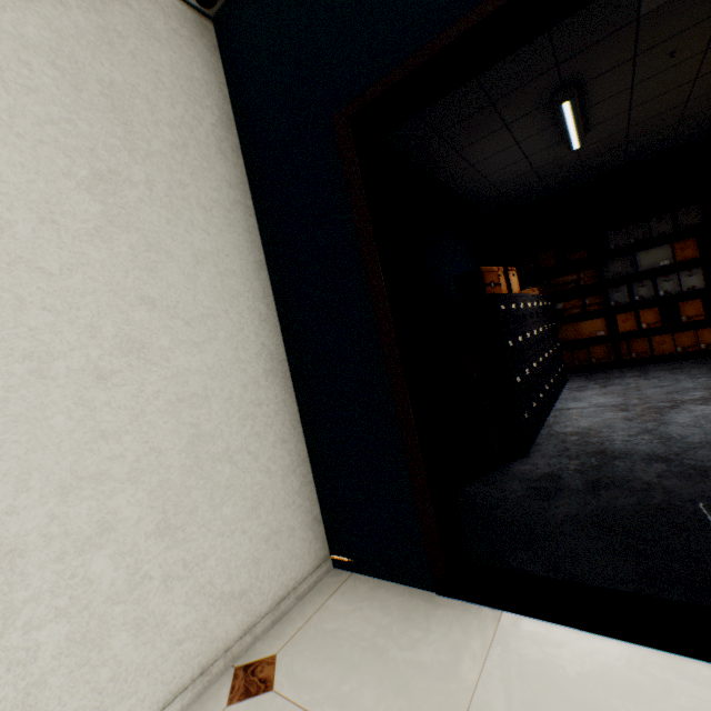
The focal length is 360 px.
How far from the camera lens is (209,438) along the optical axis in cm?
151

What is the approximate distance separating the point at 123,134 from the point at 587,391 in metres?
5.10

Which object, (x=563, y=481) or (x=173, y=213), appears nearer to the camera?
(x=173, y=213)

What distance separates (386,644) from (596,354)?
583cm

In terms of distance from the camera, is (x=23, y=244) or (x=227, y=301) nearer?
(x=23, y=244)

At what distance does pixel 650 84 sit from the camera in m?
3.31

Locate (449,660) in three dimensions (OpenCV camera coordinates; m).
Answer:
(0.32, 1.05, 1.23)

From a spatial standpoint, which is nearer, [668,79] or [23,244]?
[23,244]

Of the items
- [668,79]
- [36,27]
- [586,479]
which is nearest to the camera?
[36,27]

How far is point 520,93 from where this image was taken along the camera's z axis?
3020mm

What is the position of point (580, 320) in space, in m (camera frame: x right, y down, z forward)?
(3.92, -0.61, 6.20)

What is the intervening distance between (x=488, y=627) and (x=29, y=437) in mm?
1680

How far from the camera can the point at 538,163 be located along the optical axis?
4.52 metres

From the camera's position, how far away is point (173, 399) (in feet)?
4.65

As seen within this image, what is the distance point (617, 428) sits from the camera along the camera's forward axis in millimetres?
3025

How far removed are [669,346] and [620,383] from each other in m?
1.43

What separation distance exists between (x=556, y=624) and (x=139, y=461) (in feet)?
5.27

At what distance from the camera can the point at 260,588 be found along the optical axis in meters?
1.58

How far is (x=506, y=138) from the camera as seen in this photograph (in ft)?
12.2

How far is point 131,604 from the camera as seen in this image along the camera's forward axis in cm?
119

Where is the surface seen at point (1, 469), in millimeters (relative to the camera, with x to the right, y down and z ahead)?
(-1002, 323, 1007)

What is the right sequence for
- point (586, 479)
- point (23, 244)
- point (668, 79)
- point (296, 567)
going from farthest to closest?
point (668, 79)
point (586, 479)
point (296, 567)
point (23, 244)

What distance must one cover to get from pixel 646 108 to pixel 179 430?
17.2ft
